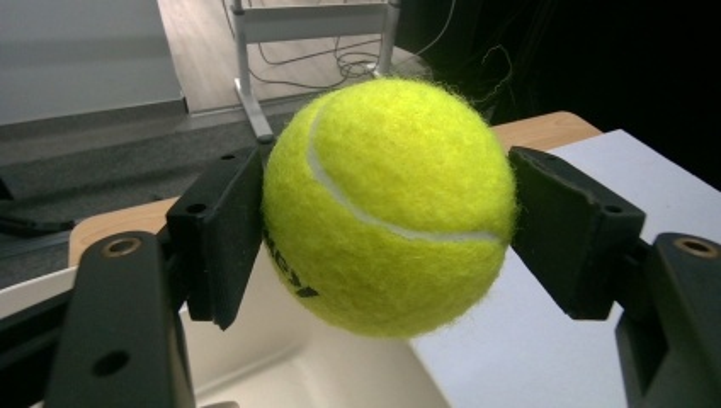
[request] Determine whether the fuzzy yellow tennis ball near [388, 189] is narrower than 3 cm.
[reply] no
[request] How far back from the lens is the fuzzy yellow tennis ball near [388, 189]? A rough figure will do.
[reply] 6 cm from the camera.
